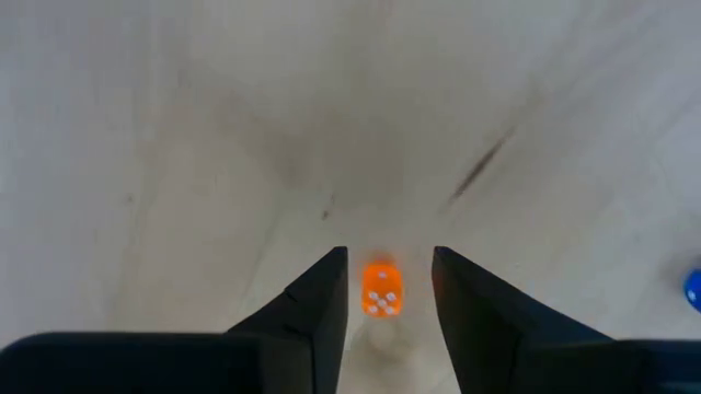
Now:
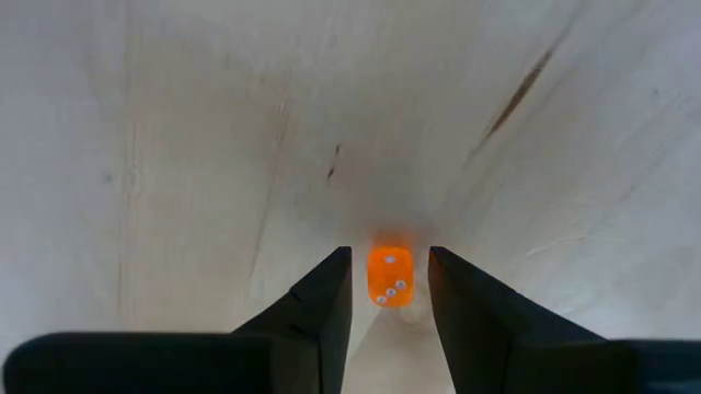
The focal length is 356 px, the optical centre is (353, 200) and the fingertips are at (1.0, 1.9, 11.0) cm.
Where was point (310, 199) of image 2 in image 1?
[306, 232]
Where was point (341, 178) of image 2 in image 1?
[334, 218]
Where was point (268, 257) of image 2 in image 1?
[263, 278]
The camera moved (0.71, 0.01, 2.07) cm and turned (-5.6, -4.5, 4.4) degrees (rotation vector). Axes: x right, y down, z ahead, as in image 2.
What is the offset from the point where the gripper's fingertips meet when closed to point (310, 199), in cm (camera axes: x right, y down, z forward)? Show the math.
In image 1: (306, 232)
Lens distortion: small
Without the rotation = (306, 232) rotated by (5.6, 4.5, -4.4) degrees = (336, 199)
Disparity in x = 336 - 310 = 26 px
Pixels from centre = 336 - 353 = -17 px
Depth = (focal length * move right - pixels from centre * move ahead) / disparity = (356 * 0.71 - (-17) * 2.07) / 26 = (252.76 - (-35.19)) / 26 = 287.95 / 26 = 11.1 cm
Right of the camera = (x - centre x) * depth / focal length = (310 - 353) * 11.1 / 356 = -1.3 cm
Down from the camera = (y - centre y) * depth / focal length = (199 - 200) * 11.1 / 356 = 0.0 cm
Offset = (right, down, depth) - fingertips = (-1.3, 0.0, 11.1) - (1.0, 1.9, 11.0) = (-2.3, -1.9, 0.1) cm
If I closed now, would that point be between the fingertips? maybe
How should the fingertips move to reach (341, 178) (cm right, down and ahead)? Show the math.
In image 1: (334, 218)
Lens distortion: small
Without the rotation = (334, 218) rotated by (5.6, 4.5, -4.4) degrees = (362, 184)
Disparity in x = 362 - 341 = 21 px
Pixels from centre = 362 - 353 = 9 px
Depth = (focal length * move right - pixels from centre * move ahead) / disparity = (356 * 0.71 - 9 * 2.07) / 21 = (252.76 - 18.63) / 21 = 234.13 / 21 = 11.1 cm
Right of the camera = (x - centre x) * depth / focal length = (341 - 353) * 11.1 / 356 = -0.4 cm
Down from the camera = (y - centre y) * depth / focal length = (178 - 200) * 11.1 / 356 = -0.7 cm
Offset = (right, down, depth) - fingertips = (-0.4, -0.7, 11.1) - (1.0, 1.9, 11.0) = (-1.4, -2.6, 0.1) cm
If I closed now, would that point be between the fingertips? no
